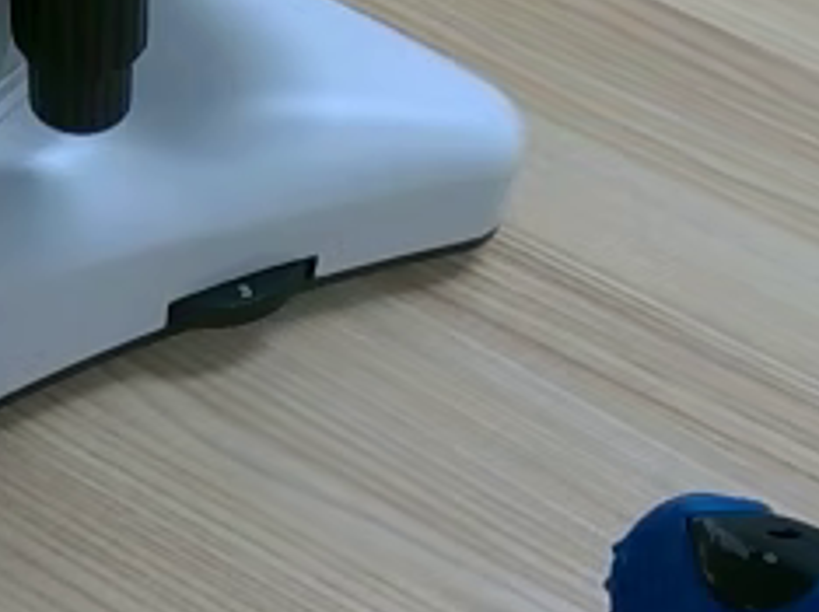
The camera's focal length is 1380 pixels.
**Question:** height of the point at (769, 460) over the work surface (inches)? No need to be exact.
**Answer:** Around 0 inches.

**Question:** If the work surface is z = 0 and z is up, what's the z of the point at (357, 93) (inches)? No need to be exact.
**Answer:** Around 2 inches.

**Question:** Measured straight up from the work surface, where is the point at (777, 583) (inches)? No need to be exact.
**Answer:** Around 8 inches.

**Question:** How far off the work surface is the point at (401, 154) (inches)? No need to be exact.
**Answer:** Around 2 inches.

